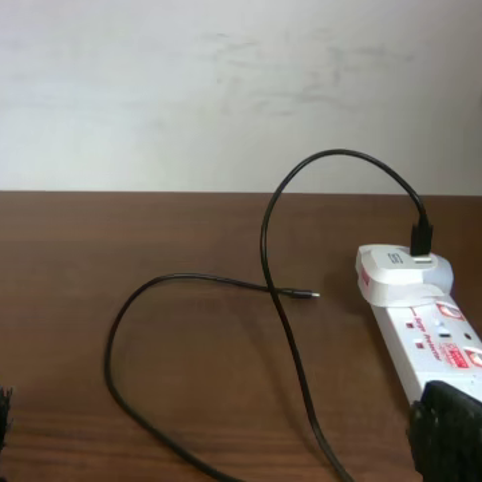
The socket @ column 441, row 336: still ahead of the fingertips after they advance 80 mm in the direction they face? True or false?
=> True
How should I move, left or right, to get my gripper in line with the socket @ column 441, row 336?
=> Right
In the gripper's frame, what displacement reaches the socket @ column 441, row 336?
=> Right by 170 mm, down by 129 mm, forward by 194 mm
